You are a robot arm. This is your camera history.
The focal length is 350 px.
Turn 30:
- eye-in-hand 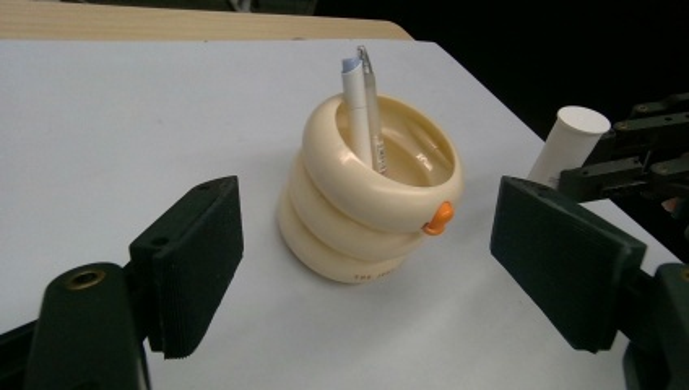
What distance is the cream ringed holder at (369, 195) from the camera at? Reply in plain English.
That's 18.0 cm.
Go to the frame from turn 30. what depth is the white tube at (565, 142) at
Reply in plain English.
Estimated at 21.1 cm.
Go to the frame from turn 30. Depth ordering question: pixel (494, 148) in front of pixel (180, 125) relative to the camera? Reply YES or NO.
NO
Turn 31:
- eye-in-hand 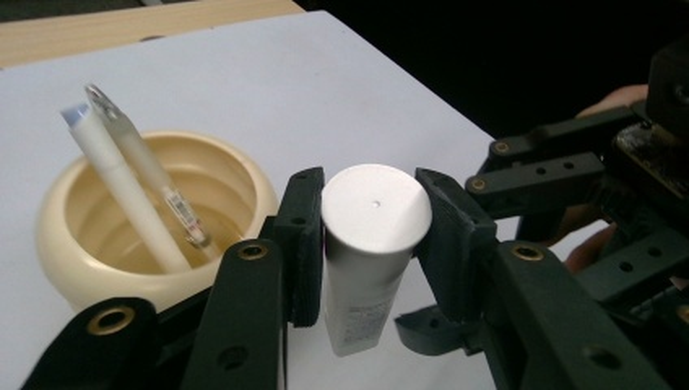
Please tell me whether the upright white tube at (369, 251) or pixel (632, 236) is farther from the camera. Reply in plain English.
I'd go with pixel (632, 236).
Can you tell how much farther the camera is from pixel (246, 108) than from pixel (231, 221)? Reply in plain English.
It's 12.4 cm farther away.
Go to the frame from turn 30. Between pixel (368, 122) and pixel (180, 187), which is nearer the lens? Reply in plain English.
Should be pixel (368, 122).
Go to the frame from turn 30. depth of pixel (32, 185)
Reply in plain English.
About 20.8 cm from the camera.
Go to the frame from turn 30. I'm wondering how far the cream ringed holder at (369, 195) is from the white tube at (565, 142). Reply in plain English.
12.9 cm
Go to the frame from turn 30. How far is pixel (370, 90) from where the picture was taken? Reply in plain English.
Its depth is about 21.0 cm.
